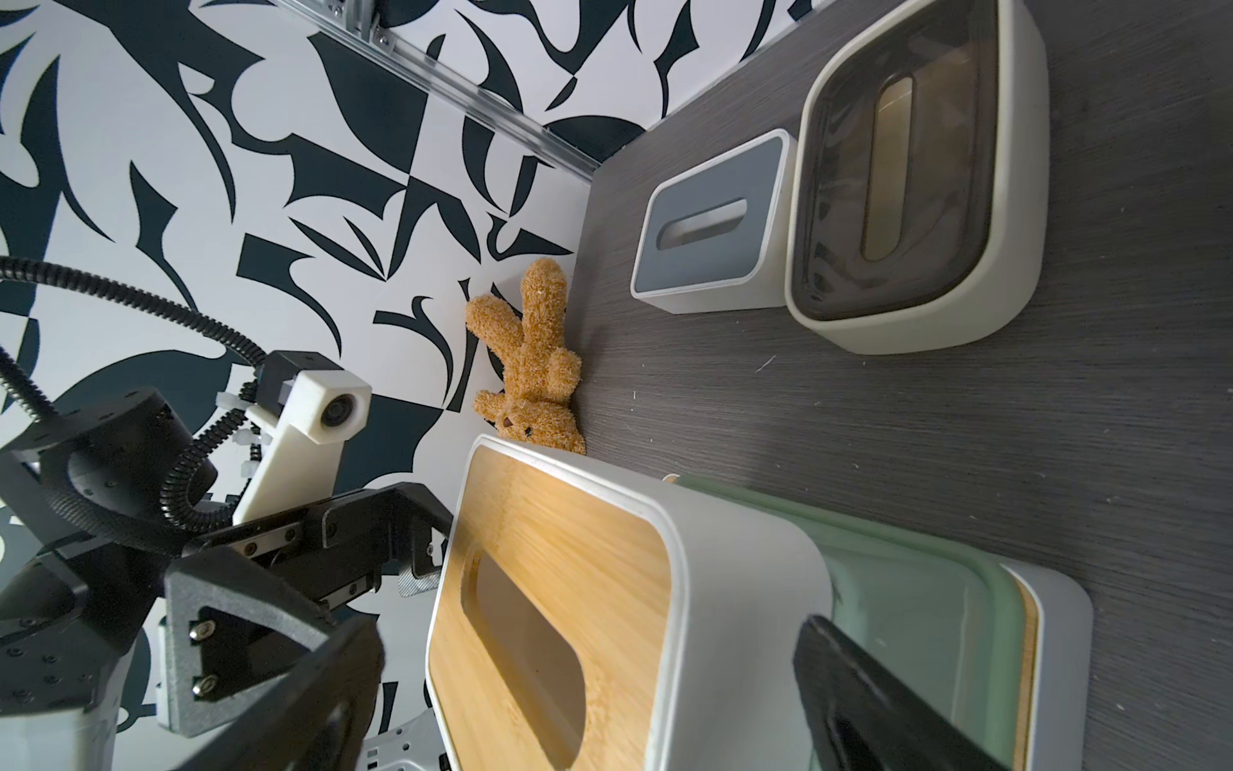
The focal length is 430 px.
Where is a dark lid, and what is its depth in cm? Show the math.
Position in the image: (896, 164)
Edge pixels: (803, 155), (993, 164)
Size in the image = sqrt((993 - 803)^2 + (164 - 155)^2) = 190 px
Real size ≈ 11.5 cm
Distance = focal length * real size / size in the image = 430 * 11.5 / 190 = 26.0 cm
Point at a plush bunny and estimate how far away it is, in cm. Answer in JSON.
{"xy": [533, 416], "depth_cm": 62.2}
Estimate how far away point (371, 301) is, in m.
0.666
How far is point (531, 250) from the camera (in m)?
0.797
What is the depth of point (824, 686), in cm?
8.4
